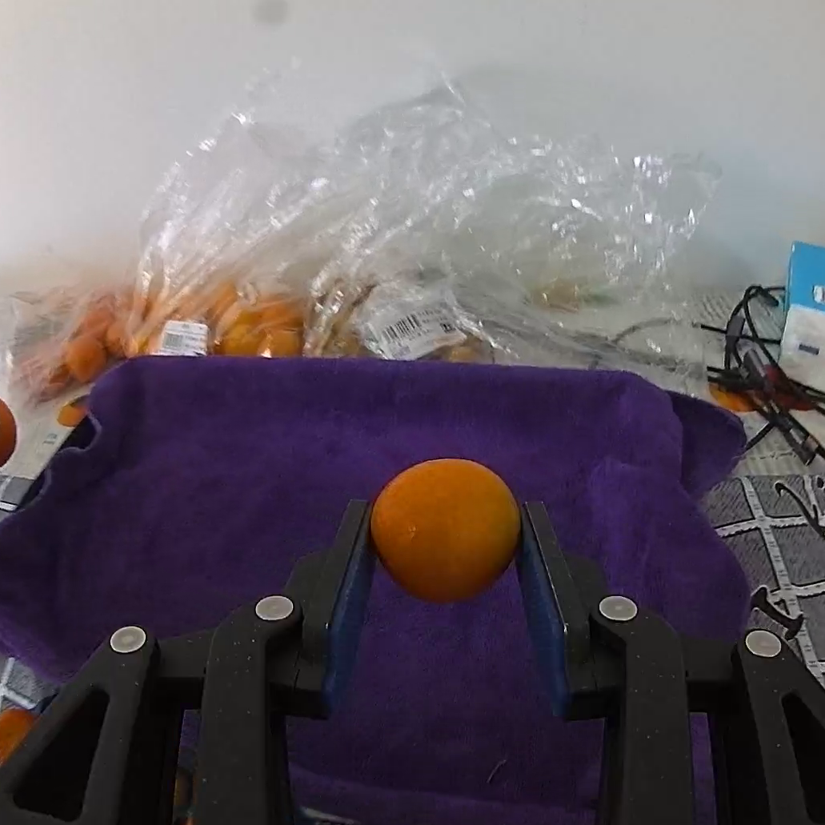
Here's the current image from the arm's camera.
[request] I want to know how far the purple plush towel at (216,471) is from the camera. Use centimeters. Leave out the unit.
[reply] 25.2
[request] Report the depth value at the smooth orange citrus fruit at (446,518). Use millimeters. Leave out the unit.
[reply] 99
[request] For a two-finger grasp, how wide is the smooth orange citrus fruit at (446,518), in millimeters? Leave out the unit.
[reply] 32
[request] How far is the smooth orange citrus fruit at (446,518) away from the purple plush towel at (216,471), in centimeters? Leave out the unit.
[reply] 20.0
